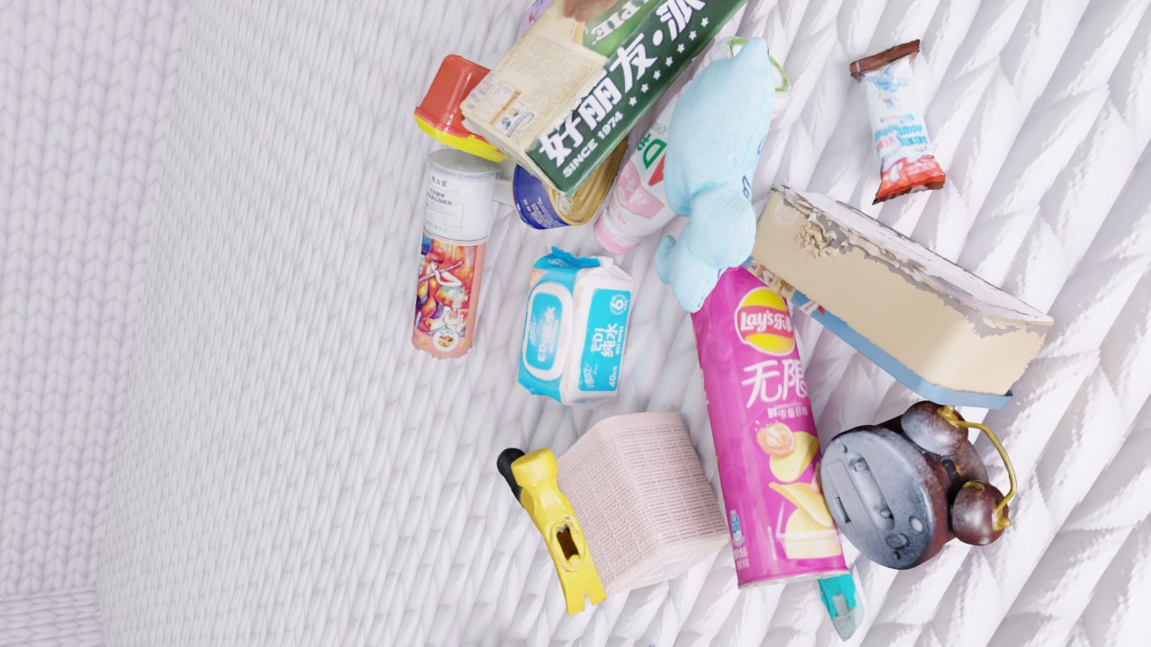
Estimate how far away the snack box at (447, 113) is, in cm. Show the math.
Edge pixels: (460, 55), (460, 150)
Actual size across the line of sight ≈ 9.3 cm
Size in pixels = 150 − 55 = 95 px
Focal length ≈ 830 px
Distance = focal length × actual size / size in pixels = 830 × 9.3 / 95 = 81.3 cm
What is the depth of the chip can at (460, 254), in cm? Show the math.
Edge pixels: (464, 151), (442, 359)
Actual size across the line of sight ≈ 22.1 cm
Size in pixels = √((464 − 442)² + (359 − 151)²) = 209 px
Distance = focal length × actual size / size in pixels = 830 × 22.1 / 209 = 87.8 cm
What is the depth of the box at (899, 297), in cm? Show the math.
Edge pixels: (757, 226), (1023, 374)
Actual size across the line of sight ≈ 17.7 cm
Size in pixels = √((1023 − 757)² + (374 − 226)²) = 304 px
Distance = focal length × actual size / size in pixels = 830 × 17.7 / 304 = 48.3 cm
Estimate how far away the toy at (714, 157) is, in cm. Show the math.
Edge pixels: (730, 56), (693, 312)
Actual size across the line of sight ≈ 16.8 cm
Size in pixels = √((730 − 693)² + (312 − 56)²) = 259 px
Distance = focal length × actual size / size in pixels = 830 × 16.8 / 259 = 53.8 cm
